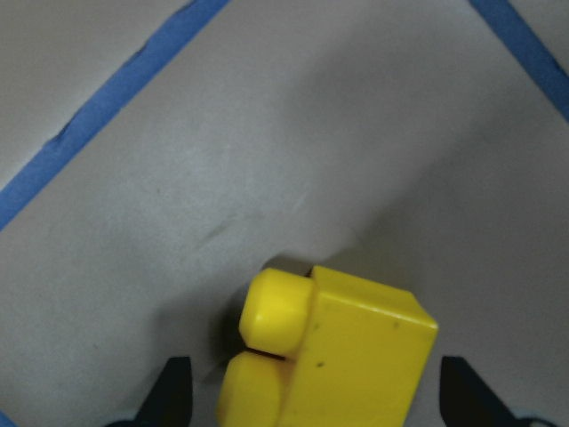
Question: In the hand cam, gripper up or down to aim squarely at the yellow block at column 347, row 340?
Answer: Up.

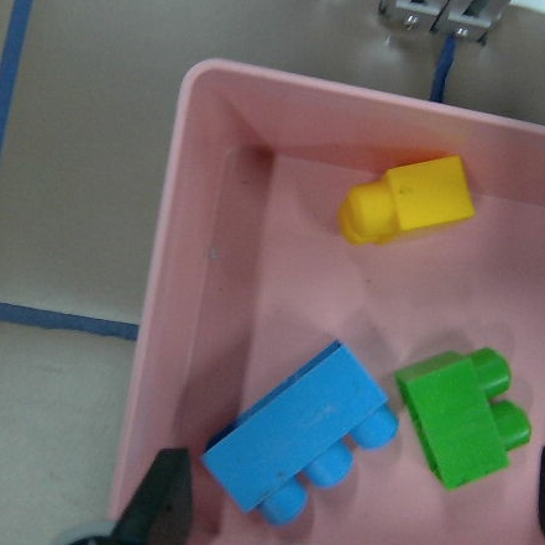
Question: In the hand cam, gripper up or down to aim squarely at the yellow block at column 426, row 193?
Answer: Up.

